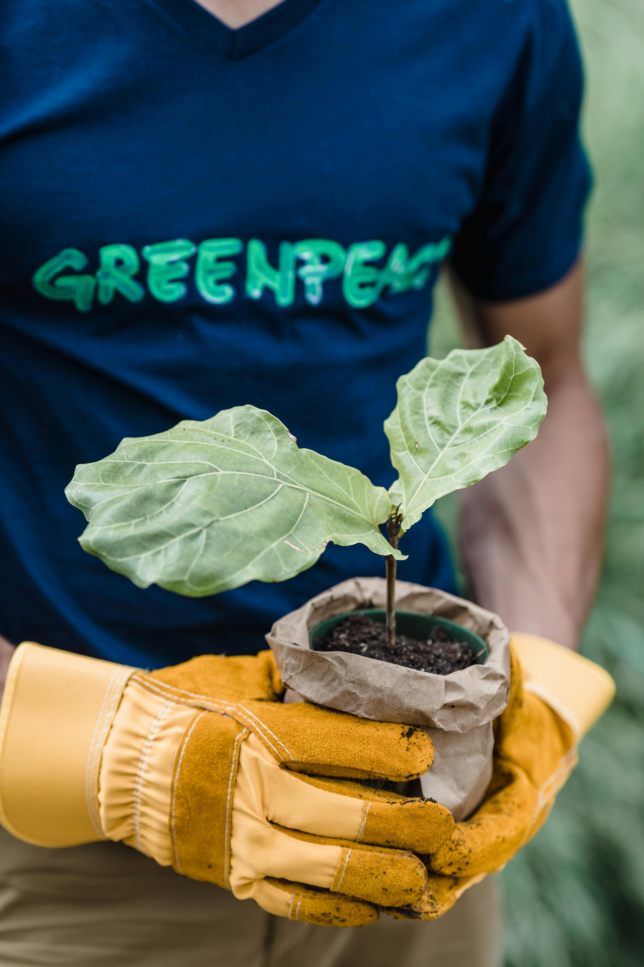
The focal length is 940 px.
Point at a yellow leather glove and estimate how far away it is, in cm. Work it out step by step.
Location: (518, 768)
Opposite edges: (432, 919), (580, 656)
Apparent span = √((580 - 432)² + (919 - 656)²) = 302 px
Real span ≈ 17.3 cm
Depth = focal length × real span / apparent span = 940 × 17.3 / 302 = 53.8 cm
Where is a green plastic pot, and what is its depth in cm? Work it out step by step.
Location: (409, 628)
Opposite edges: (311, 628), (483, 640)
Apparent span = √((483 - 311)² + (640 - 628)²) = 172 px
Real span ≈ 9.3 cm
Depth = focal length × real span / apparent span = 940 × 9.3 / 172 = 50.8 cm
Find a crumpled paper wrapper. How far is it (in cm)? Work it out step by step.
Location: (407, 687)
Opposite edges: (299, 608), (492, 742)
Apparent span = √((492 - 299)² + (742 - 608)²) = 235 px
Real span ≈ 11.3 cm
Depth = focal length × real span / apparent span = 940 × 11.3 / 235 = 45.2 cm
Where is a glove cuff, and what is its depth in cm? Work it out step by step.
Location: (564, 681)
Opposite edges: (512, 634), (602, 715)
Apparent span = √((602 - 512)² + (715 - 634)²) = 121 px
Real span ≈ 7.8 cm
Depth = focal length × real span / apparent span = 940 × 7.8 / 121 = 60.6 cm
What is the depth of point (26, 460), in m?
0.58
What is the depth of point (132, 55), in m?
0.54
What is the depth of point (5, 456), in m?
0.58
